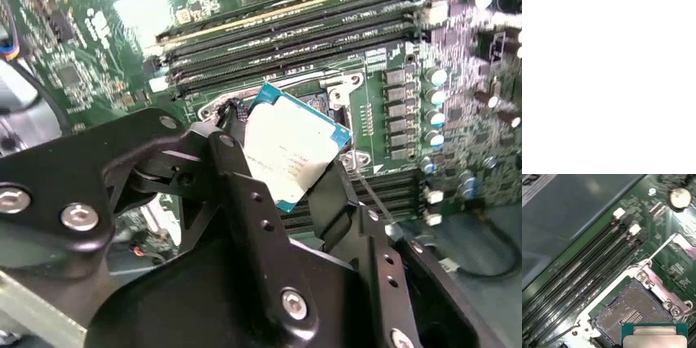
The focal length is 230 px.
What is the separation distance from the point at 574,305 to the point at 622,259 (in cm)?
6.2

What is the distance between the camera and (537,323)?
22.1 centimetres

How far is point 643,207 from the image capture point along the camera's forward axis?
0.218m

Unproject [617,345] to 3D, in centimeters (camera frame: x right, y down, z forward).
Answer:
(0.6, 5.6, 14.9)

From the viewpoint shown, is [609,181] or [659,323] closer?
[659,323]

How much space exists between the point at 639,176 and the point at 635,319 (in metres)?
0.136

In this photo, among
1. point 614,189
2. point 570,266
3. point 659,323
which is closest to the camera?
point 659,323

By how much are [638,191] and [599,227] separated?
52 millimetres

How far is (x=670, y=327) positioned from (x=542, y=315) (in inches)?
4.97

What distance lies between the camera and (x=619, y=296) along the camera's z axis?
0.212 m

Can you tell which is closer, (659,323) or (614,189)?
(659,323)

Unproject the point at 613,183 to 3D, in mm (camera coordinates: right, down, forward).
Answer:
(4, -63, 187)

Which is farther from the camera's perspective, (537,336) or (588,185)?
(537,336)

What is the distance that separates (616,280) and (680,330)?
0.084 metres

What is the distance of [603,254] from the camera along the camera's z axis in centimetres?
21.8

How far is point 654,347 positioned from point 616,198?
138 millimetres

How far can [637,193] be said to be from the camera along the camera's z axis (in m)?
0.220

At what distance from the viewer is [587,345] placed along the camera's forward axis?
0.216 metres

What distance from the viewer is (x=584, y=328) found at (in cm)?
21.3

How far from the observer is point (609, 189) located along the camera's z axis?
0.620 ft

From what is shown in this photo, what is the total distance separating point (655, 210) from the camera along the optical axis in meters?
0.217

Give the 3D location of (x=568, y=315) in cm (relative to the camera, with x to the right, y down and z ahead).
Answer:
(-3.8, 5.1, 22.0)

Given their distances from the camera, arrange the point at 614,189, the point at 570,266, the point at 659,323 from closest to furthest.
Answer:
the point at 659,323 → the point at 614,189 → the point at 570,266
